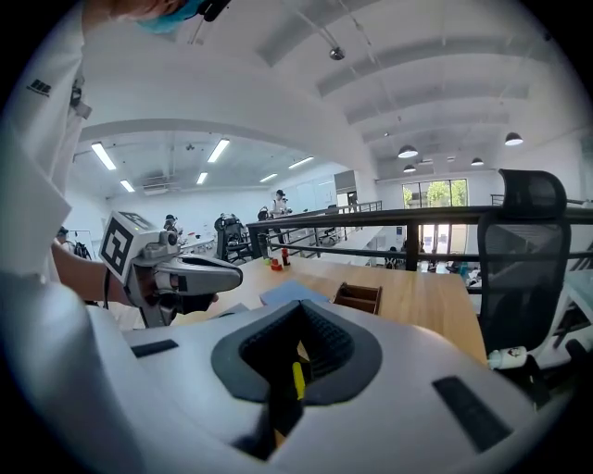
viewer distance to the point at (218, 143)	2.54 meters.
depth to the point at (352, 280)	0.57 meters.
dist the point at (346, 160) to the point at (286, 295)	3.97 meters.
closer to camera (the point at (286, 295) vs the point at (256, 255))	The point at (286, 295).
lens-to-point at (346, 160) distance	3.50 meters.
the point at (189, 138) camera range	2.71 meters.
